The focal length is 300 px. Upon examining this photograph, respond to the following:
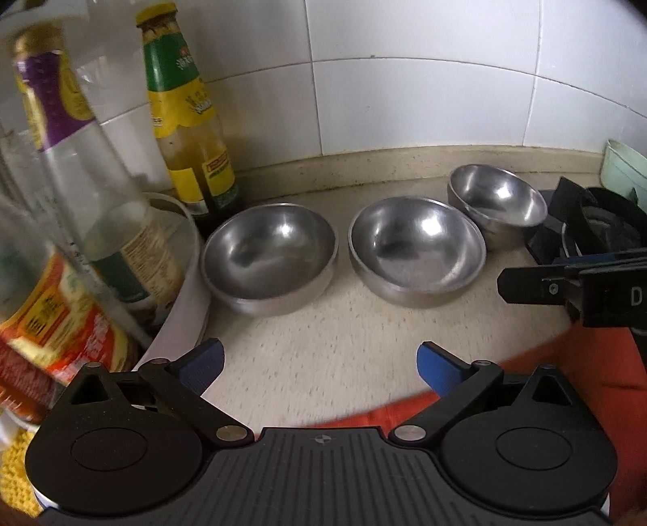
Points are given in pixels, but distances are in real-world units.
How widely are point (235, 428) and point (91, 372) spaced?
0.06 meters

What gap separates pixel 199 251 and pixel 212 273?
0.02 metres

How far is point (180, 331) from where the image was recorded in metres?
0.20

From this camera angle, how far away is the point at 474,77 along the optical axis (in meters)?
0.29

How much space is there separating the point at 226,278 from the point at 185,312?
0.05 m

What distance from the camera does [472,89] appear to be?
0.30 metres

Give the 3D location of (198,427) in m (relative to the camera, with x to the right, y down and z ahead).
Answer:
(-0.030, 0.037, 0.062)

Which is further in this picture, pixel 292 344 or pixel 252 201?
pixel 252 201

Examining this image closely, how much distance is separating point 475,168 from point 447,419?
0.996 feet

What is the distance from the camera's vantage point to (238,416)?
0.20m

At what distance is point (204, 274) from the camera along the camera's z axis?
227 mm

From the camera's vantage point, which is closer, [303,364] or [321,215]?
[303,364]

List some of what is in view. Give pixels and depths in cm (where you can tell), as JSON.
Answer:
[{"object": "tall green-and-yellow bottle", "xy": [191, 133], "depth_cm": 23.3}, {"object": "white rack", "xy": [183, 300], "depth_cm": 20.7}, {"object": "red cloth", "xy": [586, 376]}]

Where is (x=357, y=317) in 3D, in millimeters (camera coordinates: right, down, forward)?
(30, 36, 249)

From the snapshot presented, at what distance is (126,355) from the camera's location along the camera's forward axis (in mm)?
167

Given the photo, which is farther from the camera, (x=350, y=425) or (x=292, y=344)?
(x=292, y=344)

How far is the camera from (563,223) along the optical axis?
29.5cm

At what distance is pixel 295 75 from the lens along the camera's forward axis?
0.28 metres
